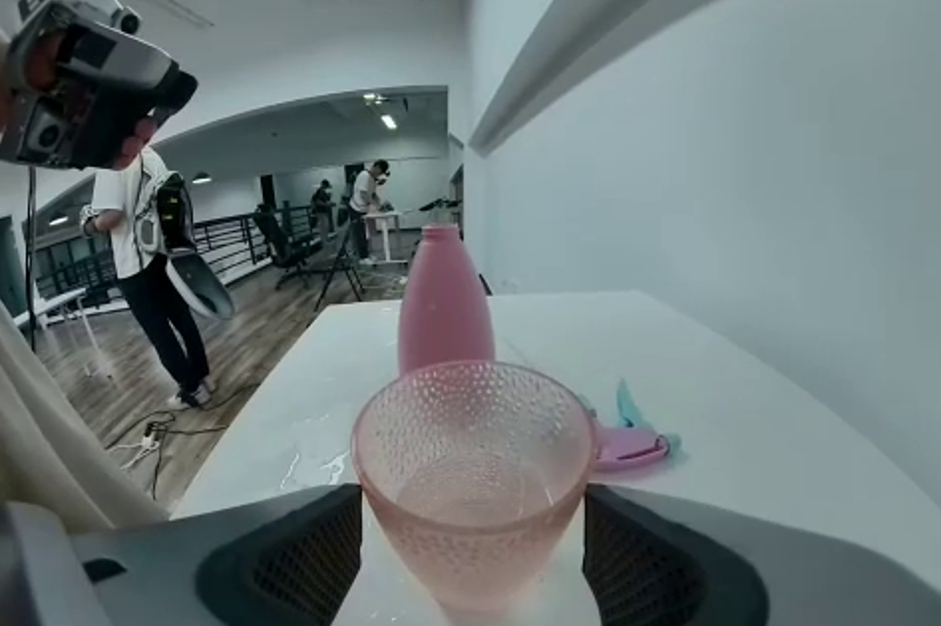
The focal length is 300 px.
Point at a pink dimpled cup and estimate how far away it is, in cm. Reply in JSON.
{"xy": [474, 458], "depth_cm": 12.4}
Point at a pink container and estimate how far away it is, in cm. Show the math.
Position in the image: (446, 326)
Edge pixels: (403, 302), (481, 289)
Size in the image = sqrt((481 - 403)^2 + (302 - 289)^2) = 79 px
True size ≈ 6.0 cm
Depth = focal length * true size / size in the image = 300 * 6.0 / 79 = 22.8 cm
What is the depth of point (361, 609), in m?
0.117
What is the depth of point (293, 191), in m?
4.219
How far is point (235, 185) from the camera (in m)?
3.844
